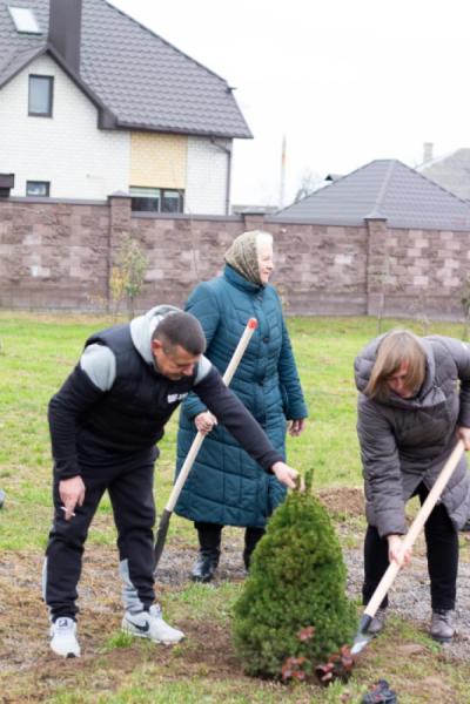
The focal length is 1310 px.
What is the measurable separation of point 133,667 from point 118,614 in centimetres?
102

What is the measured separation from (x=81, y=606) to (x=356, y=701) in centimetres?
204

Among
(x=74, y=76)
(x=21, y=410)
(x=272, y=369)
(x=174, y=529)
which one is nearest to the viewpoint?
(x=272, y=369)

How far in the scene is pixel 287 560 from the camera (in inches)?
205

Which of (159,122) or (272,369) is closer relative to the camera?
(272,369)

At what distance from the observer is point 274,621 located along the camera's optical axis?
523cm

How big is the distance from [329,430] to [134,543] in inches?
284

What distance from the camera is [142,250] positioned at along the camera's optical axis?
1014 inches

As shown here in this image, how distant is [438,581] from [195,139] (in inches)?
1195

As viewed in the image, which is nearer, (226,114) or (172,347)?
(172,347)

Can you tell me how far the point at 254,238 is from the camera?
6781mm

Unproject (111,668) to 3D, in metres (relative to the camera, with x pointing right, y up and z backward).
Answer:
(-0.51, -1.31, -5.41)

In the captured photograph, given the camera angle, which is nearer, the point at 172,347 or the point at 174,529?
the point at 172,347

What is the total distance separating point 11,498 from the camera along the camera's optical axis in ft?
30.2

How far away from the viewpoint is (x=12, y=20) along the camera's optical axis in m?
35.0

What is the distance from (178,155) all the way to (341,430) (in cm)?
2371

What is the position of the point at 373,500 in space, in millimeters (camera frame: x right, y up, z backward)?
(628, -676, -5965)

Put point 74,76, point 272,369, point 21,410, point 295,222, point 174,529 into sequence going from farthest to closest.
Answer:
1. point 74,76
2. point 295,222
3. point 21,410
4. point 174,529
5. point 272,369

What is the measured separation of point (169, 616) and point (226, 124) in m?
30.3

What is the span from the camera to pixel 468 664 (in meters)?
5.86

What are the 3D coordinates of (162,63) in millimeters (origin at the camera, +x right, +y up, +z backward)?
(-2037, 8130, -36969)

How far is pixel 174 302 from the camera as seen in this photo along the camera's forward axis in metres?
26.6

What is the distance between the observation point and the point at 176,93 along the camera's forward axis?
3616 cm
